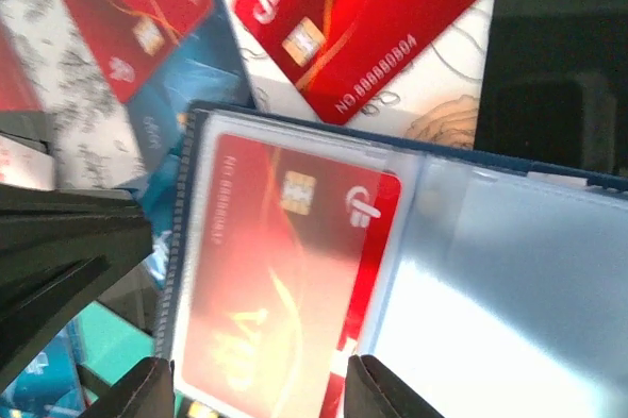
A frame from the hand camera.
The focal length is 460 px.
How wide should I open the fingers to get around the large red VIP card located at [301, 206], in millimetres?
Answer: roughly 53 millimetres
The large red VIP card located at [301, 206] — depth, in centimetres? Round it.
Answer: The camera is 12 centimetres from the large red VIP card located at [301, 206].
